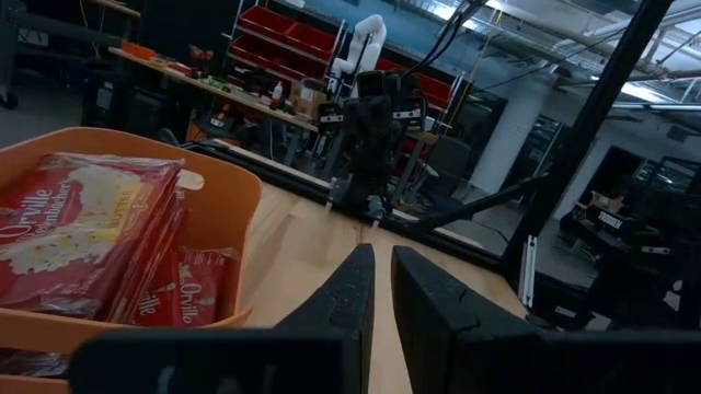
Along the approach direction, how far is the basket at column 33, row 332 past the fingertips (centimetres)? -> 3.0
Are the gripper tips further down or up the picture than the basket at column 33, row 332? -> Up.
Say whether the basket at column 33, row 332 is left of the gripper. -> Yes.
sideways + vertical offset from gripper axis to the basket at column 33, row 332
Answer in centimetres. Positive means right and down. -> (-15.2, 5.3)
